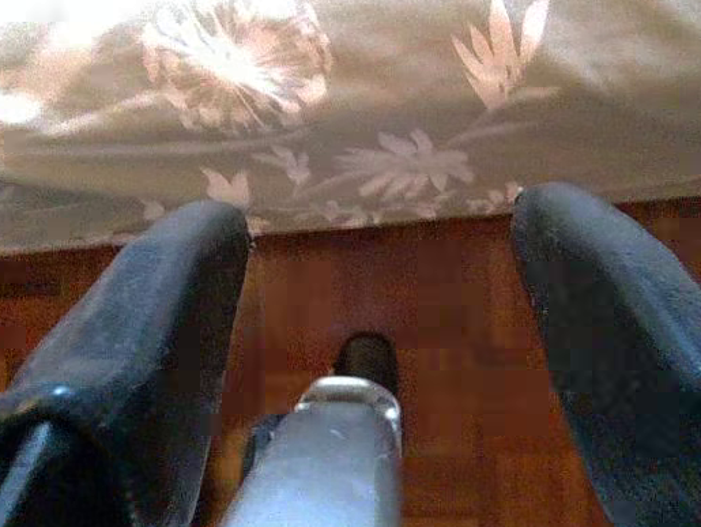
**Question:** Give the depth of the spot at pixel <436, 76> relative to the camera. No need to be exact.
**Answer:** Roughly 28 centimeters

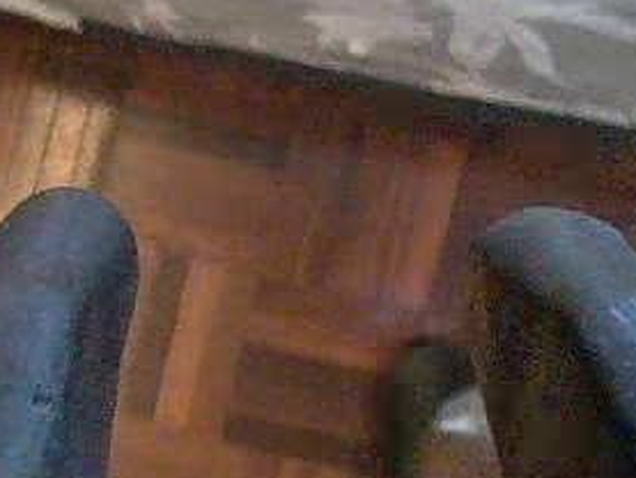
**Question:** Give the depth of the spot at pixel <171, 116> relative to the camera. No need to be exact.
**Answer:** Roughly 67 centimeters

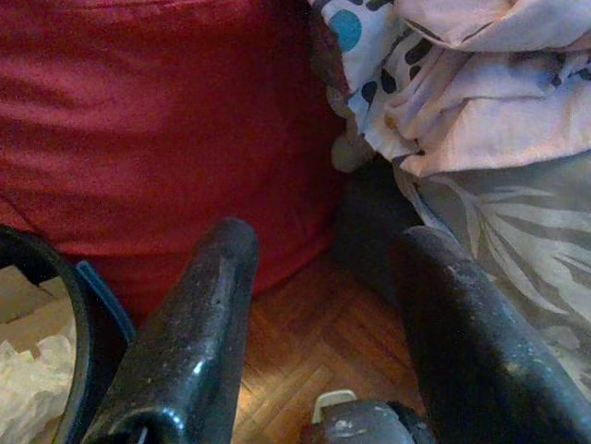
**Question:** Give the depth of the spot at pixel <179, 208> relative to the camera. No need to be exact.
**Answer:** Roughly 37 centimeters

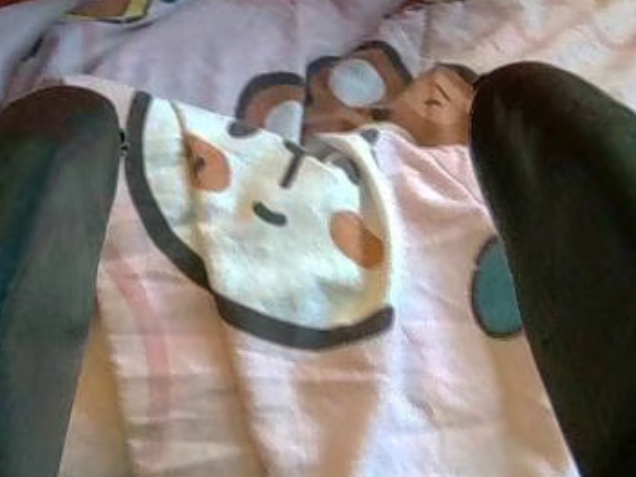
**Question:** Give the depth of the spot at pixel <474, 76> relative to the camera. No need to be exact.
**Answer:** Roughly 50 centimeters

